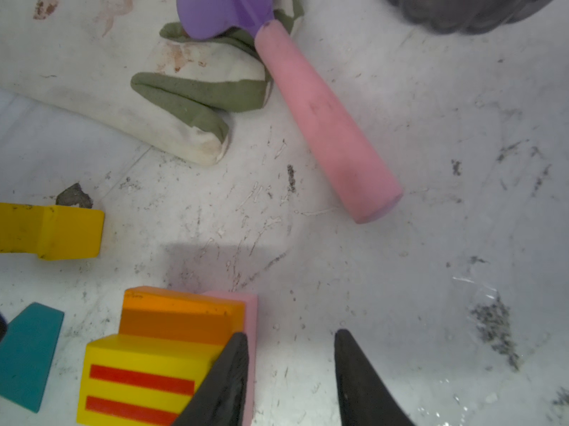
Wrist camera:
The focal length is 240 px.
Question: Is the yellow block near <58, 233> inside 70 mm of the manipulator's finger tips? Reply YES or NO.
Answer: NO

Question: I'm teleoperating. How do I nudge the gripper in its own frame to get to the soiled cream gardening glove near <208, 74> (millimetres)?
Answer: 48 mm to the left, 88 mm up and 108 mm forward

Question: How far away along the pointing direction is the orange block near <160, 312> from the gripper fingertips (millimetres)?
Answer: Approximately 17 mm

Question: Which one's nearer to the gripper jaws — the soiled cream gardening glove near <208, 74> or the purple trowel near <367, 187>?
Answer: The purple trowel

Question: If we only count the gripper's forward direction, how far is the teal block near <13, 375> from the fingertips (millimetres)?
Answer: Approximately 32 mm

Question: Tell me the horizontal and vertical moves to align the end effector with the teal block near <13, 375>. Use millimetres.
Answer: 176 mm to the left and 74 mm down

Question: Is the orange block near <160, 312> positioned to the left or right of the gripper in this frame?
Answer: Left

